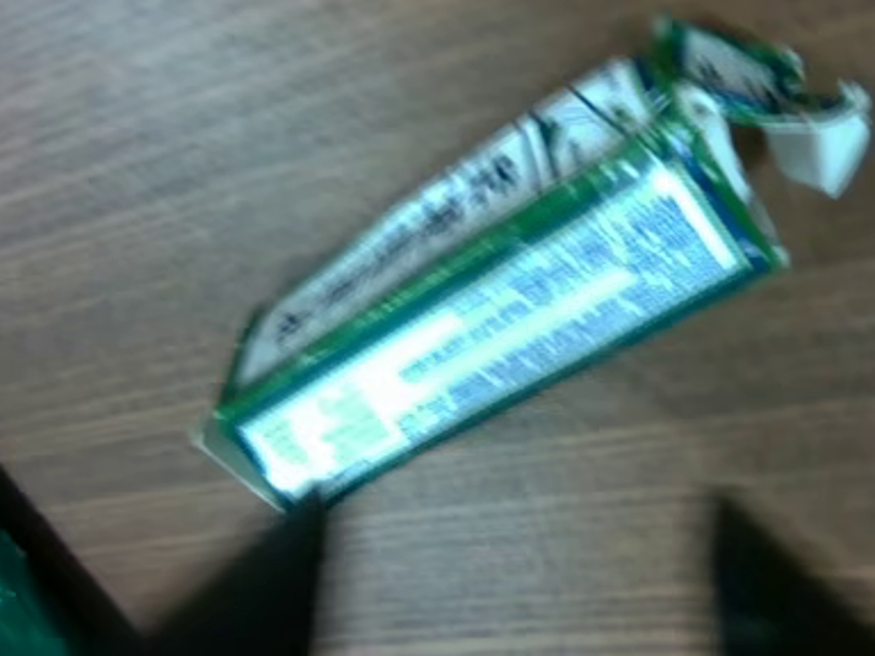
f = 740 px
Prompt: gap between jaw tips and the packet seen at (589, 226)?
Options: 74 millimetres | 268 millimetres | 38 millimetres | 140 millimetres
Response: 38 millimetres

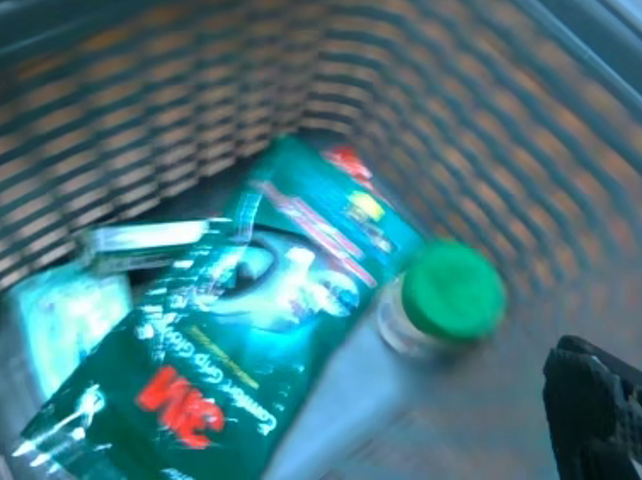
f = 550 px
Prompt: gap between jaw tips and the grey basket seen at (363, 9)?
Options: 322 millimetres | 211 millimetres
Response: 322 millimetres

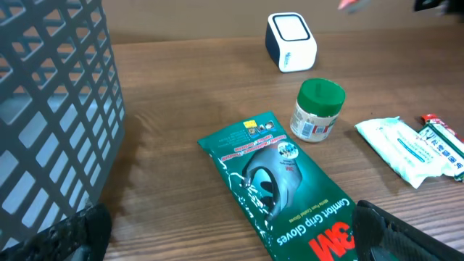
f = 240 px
Prompt: gap between jaw tips and the grey basket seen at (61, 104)?
Options: 96 millimetres | 179 millimetres | 52 millimetres
Response: 179 millimetres

